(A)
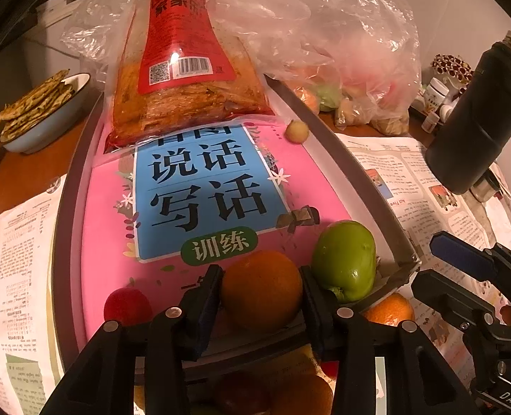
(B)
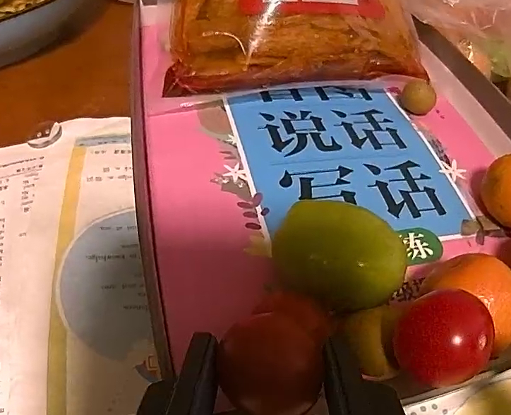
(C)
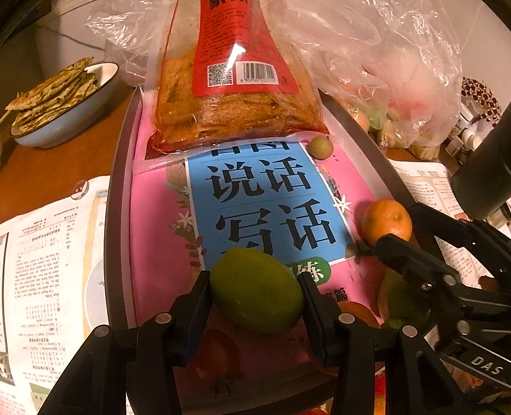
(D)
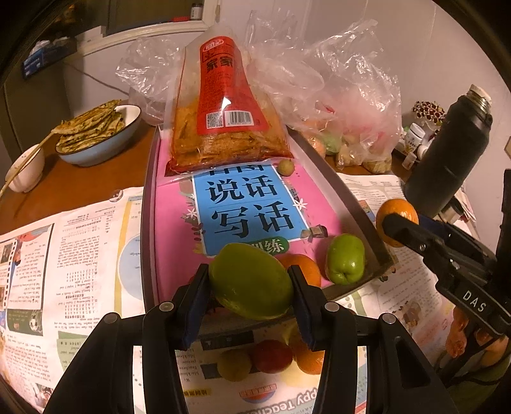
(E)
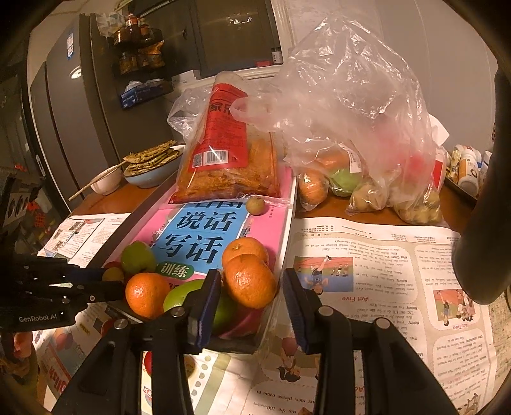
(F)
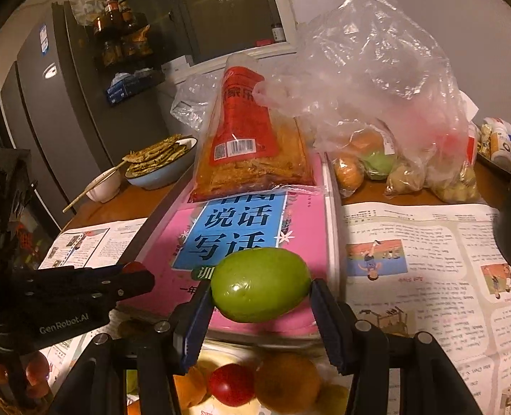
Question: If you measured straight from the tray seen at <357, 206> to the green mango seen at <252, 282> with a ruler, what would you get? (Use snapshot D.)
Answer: 17.5 cm

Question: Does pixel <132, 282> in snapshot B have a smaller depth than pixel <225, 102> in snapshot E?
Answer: yes

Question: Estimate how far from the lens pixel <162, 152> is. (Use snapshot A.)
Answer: 18.6 cm

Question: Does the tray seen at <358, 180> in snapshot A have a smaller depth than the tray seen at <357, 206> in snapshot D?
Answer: yes

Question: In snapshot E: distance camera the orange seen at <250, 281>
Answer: 11.6 cm

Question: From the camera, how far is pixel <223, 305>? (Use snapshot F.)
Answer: 10.2 cm

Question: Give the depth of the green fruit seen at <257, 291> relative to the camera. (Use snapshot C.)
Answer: 9.2 cm

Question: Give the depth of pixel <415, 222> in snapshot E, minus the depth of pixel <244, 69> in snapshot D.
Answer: -3.2 cm

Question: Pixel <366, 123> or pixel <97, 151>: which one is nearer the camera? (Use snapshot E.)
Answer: pixel <366, 123>

